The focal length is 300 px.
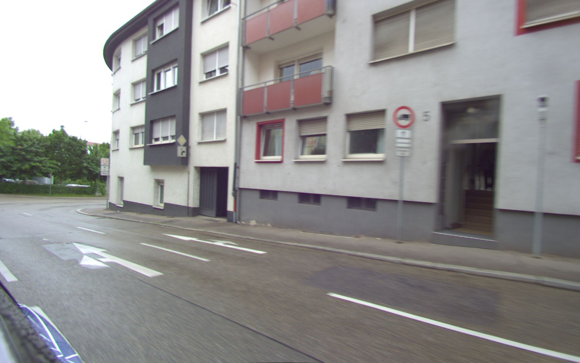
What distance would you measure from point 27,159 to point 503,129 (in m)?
51.8

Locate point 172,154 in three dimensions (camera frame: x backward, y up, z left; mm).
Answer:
(-15273, 1282, 5724)

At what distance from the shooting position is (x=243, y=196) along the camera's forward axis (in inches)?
491

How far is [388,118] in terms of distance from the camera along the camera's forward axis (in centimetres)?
834

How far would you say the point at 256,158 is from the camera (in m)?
11.9

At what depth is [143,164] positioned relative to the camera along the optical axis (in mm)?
17607

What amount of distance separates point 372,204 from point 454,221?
85.4 inches

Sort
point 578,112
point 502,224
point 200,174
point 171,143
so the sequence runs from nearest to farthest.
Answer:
1. point 578,112
2. point 502,224
3. point 200,174
4. point 171,143

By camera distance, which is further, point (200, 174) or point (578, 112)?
point (200, 174)

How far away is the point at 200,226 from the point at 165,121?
6.50 metres

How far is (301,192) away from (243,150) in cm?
349

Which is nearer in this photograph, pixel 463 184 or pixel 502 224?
pixel 502 224

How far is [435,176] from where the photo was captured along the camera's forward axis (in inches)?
296

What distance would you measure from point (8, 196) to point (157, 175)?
3852 cm

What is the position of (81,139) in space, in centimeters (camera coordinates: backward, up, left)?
(-4915, 642, 3334)

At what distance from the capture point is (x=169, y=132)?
16.0 m

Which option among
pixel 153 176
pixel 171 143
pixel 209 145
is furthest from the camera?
pixel 153 176

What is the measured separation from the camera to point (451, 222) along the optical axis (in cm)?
814

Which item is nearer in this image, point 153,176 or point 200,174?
point 200,174

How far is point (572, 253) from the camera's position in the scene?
19.3ft

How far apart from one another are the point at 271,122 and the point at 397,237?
5.99 m

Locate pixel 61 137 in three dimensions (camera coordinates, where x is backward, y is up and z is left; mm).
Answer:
(-45421, 6308, 33789)

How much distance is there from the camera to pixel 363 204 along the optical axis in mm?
9011
